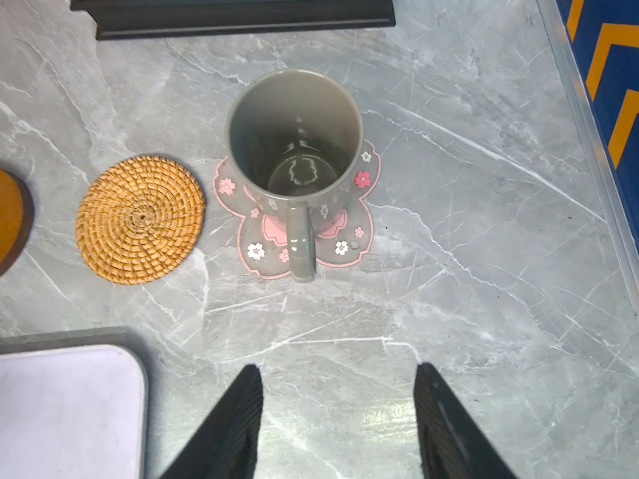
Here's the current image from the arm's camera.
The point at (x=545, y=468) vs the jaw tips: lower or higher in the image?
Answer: lower
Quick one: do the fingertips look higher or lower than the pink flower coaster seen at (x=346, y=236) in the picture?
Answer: lower
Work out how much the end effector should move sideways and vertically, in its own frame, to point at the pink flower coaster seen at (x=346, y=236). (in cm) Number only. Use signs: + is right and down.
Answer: (1.1, 7.3)
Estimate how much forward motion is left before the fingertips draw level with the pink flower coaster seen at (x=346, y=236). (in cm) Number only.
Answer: 18.1
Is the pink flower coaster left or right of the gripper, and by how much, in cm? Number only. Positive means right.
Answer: 1.1
